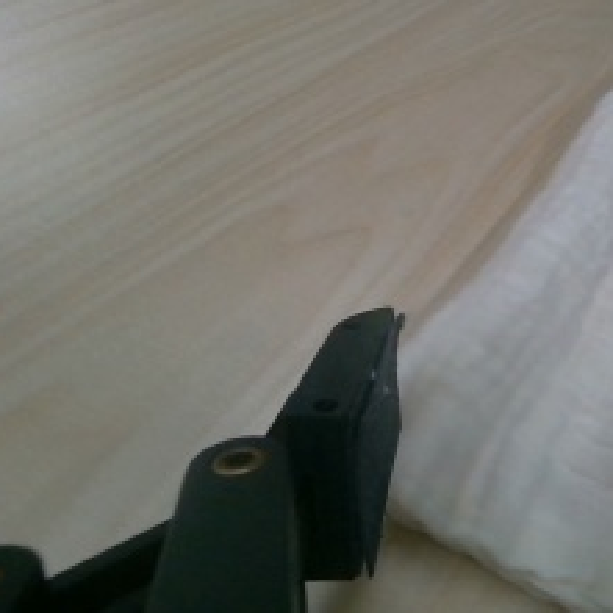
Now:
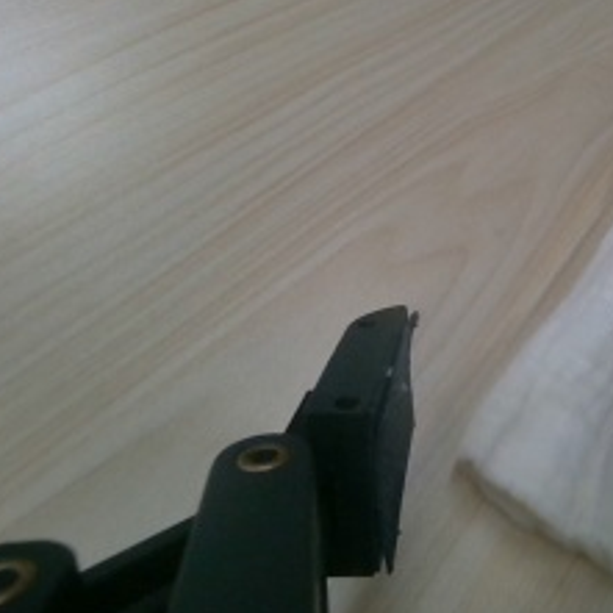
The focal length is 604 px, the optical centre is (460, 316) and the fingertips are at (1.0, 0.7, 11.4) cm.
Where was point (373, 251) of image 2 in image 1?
[264, 229]
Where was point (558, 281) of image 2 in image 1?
[462, 263]
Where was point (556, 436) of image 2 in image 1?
[438, 432]
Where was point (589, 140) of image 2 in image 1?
[512, 119]
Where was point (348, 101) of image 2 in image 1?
[253, 72]
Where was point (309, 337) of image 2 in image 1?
[183, 321]
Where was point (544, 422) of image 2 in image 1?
[427, 414]
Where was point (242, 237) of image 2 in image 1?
[120, 212]
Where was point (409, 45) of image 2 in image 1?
[326, 18]
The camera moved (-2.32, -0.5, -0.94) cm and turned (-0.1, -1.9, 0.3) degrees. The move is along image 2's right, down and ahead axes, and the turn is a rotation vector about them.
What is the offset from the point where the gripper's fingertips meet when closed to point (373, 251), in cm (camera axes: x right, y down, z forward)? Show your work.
Match in image 1: (264, 229)
Lens distortion: small
Without the rotation = (264, 229) rotated by (0.1, 1.9, -0.3) degrees = (285, 230)
Disparity in x = 285 - 373 = -88 px
Pixels from centre = 285 - 460 = -175 px
Depth = (focal length × move right - pixels from centre × move ahead) / disparity = (604 × (-2.32) - (-175) × (-0.94)) / (-88) = (-1401.28 - 164.5) / (-88) = -1565.78 / (-88) = 17.8 cm
Right of the camera = (x - centre x) × depth / focal length = (373 - 460) × 17.8 / 604 = -2.6 cm
Down from the camera = (y - centre y) × depth / focal length = (251 - 316) × 17.8 / 604 = -1.9 cm
From the fingertips = (right, down, depth) - fingertips = (-2.6, -1.9, 17.8) - (1.0, 0.7, 11.4) = (-3.6, -2.6, 6.4) cm
If I closed now, would that point be between the fingertips? no
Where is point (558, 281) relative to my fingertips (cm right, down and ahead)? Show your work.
Match in image 1: (462, 263)
Lens distortion: small
Without the rotation = (462, 263) rotated by (0.1, 1.9, -0.3) degrees = (482, 262)
Disparity in x = 482 - 558 = -76 px
Pixels from centre = 482 - 460 = 22 px
Depth = (focal length × move right - pixels from centre × move ahead) / disparity = (604 × (-2.32) - 22 × (-0.94)) / (-76) = (-1401.28 - (-20.68)) / (-76) = -1380.6 / (-76) = 18.2 cm
Right of the camera = (x - centre x) × depth / focal length = (558 - 460) × 18.2 / 604 = 3.0 cm
Down from the camera = (y - centre y) × depth / focal length = (281 - 316) × 18.2 / 604 = -1.1 cm
From the fingertips = (right, down, depth) - fingertips = (3.0, -1.1, 18.2) - (1.0, 0.7, 11.4) = (2.0, -1.8, 6.8) cm
If I closed now, would that point be between the fingertips? no
